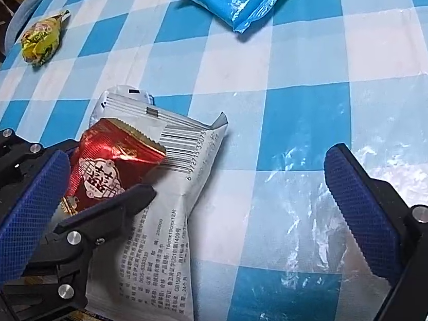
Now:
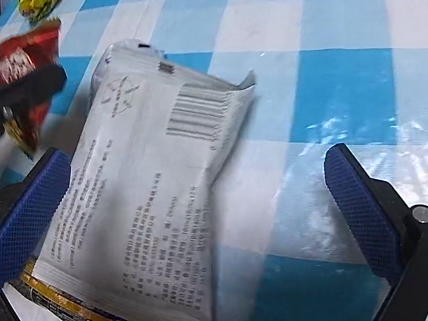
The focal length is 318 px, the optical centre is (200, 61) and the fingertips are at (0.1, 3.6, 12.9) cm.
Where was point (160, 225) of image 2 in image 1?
[150, 242]
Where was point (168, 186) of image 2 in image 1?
[156, 210]
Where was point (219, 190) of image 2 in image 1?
[198, 213]
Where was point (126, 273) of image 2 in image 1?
[122, 283]
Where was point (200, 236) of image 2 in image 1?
[181, 250]
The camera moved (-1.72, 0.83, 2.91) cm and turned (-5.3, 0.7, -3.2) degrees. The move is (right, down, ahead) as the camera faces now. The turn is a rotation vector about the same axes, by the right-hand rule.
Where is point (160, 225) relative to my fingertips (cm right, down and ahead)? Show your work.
In image 1: (150, 242)
Lens distortion: too large to triangulate
Depth by eye: about 12.5 cm
Right of the camera: about -1.7 cm
Down from the camera: about 7.2 cm
From the fingertips = (right, down, depth) - fingertips = (-1.7, 7.2, 12.5) - (0.1, 3.6, 12.9) = (-1.8, 3.6, -0.4) cm
Between the fingers? no
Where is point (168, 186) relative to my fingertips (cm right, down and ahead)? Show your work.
In image 1: (156, 210)
Lens distortion: too large to triangulate
Depth by eye: about 13.4 cm
Right of the camera: about -1.4 cm
Down from the camera: about 5.6 cm
From the fingertips = (right, down, depth) - fingertips = (-1.4, 5.6, 13.4) - (0.1, 3.6, 12.9) = (-1.5, 2.0, 0.5) cm
Between the fingers? no
